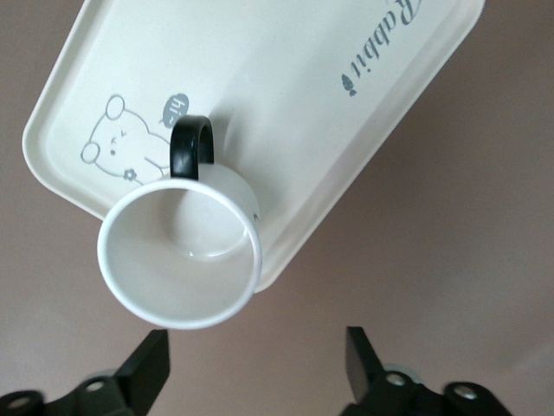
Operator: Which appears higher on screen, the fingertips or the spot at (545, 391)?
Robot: The fingertips are higher in the picture.
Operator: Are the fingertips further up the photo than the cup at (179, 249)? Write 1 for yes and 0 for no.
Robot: 0.
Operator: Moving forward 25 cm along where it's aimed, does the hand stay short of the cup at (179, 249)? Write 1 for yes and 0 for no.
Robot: 0
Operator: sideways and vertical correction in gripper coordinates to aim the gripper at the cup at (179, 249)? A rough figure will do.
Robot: Go 7 cm to the left and 2 cm up.
